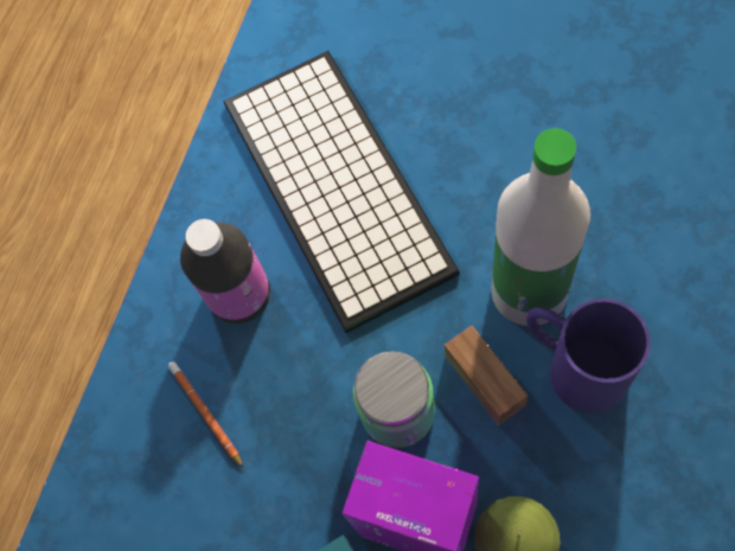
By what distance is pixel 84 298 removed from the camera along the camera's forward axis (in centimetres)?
200.1

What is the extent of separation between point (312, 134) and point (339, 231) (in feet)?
0.388

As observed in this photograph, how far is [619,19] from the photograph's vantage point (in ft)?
3.603

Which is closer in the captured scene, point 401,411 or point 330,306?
point 401,411

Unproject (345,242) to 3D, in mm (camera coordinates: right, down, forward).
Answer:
(-22, -34, 1017)

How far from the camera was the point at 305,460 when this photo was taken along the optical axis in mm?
955

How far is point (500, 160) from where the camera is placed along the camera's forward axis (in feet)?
3.444

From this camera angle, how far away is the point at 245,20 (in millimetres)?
1142

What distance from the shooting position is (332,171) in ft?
3.425

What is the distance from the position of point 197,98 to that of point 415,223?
1.247 m

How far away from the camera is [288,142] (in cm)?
106.1

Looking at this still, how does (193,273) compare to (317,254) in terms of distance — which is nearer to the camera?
(193,273)

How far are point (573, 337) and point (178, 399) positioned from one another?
391mm

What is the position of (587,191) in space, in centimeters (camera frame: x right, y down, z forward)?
(22.7, -8.7, 102.8)

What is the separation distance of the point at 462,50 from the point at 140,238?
1109 mm

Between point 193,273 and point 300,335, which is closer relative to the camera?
point 193,273

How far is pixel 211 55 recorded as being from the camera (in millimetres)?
2181

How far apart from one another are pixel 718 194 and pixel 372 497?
498 mm

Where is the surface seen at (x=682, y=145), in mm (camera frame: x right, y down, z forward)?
(328, -136, 1037)

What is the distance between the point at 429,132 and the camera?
3.509 feet

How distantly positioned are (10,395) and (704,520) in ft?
4.739
